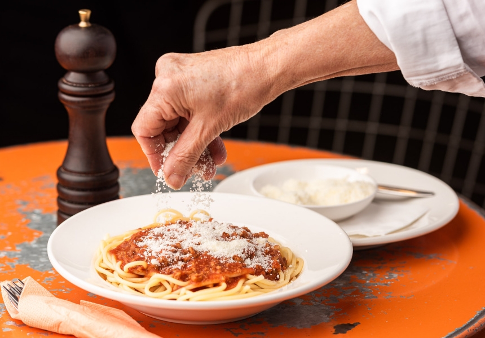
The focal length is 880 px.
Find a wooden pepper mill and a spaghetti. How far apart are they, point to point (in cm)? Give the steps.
Wooden pepper mill: at (86, 116), depth ~ 89.8 cm
Spaghetti: at (194, 259), depth ~ 74.6 cm
Difference in the image plane ~ 17.7 cm
Depth difference = 89.8 - 74.6 = 15.2 cm
Straight-line distance = sqrt(difference in the image plane**2 + depth difference**2) = sqrt(17.7**2 + 15.2**2) = 23.3 cm
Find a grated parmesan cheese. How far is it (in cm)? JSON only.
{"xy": [203, 243], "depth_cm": 76.2}
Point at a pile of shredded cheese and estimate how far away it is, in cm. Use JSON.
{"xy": [319, 191], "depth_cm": 93.2}
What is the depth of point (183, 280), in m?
0.737
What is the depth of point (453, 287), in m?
0.795
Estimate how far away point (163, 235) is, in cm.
78.1
